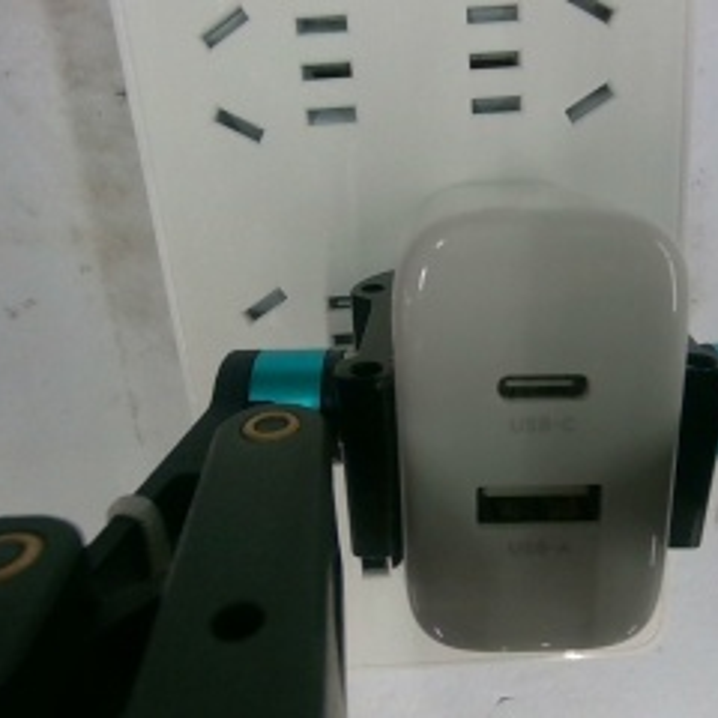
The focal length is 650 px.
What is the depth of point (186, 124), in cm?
10.0
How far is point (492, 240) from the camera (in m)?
0.062
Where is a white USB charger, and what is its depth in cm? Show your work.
Location: (539, 435)
Edge pixels: (402, 429), (677, 429)
Span in pixels = 677 - 402 = 275 px
Actual span: about 2.9 cm
Depth = focal length * actual span / span in pixels = 650 * 2.9 / 275 = 6.9 cm
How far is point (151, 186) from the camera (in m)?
0.103
